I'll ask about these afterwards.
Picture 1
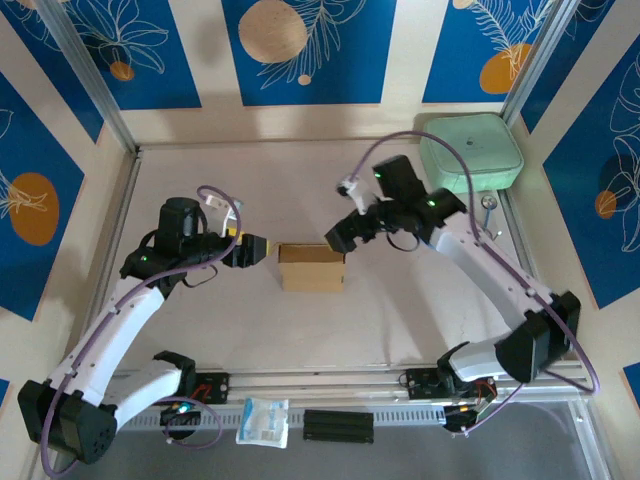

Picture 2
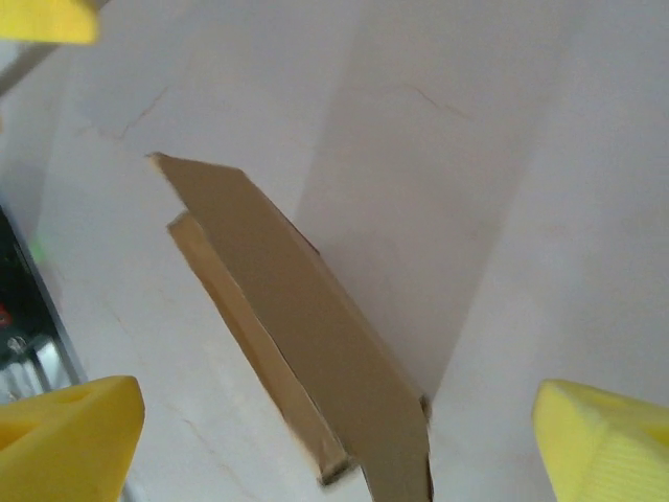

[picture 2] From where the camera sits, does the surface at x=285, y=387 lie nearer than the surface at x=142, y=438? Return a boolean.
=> true
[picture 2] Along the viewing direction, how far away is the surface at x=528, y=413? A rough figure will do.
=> approx. 11 inches
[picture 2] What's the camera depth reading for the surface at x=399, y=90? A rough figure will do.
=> approx. 15 inches
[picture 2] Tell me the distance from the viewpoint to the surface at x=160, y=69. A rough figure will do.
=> approx. 19 inches
